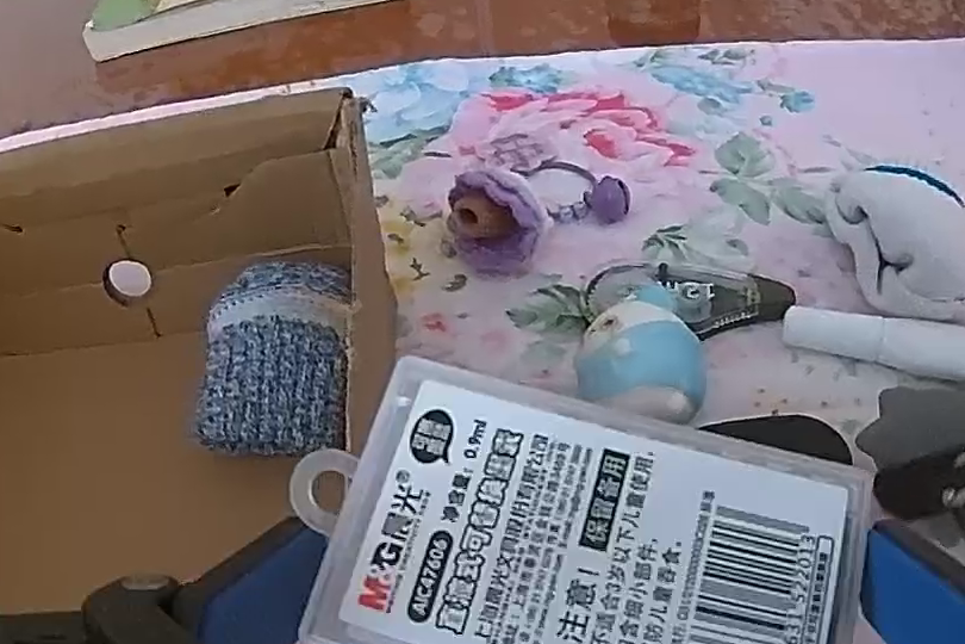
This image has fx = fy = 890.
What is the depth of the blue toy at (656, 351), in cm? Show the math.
True size ≈ 4.3 cm
Edges: (585, 335), (706, 363)
Size in the image = √((706 - 585)² + (363 - 335)²) = 124 px
Depth = focal length · true size / size in the image = 890 · 4.3 / 124 = 30.9 cm
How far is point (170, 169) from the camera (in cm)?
30.6
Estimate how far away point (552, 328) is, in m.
0.362
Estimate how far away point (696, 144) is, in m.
0.445
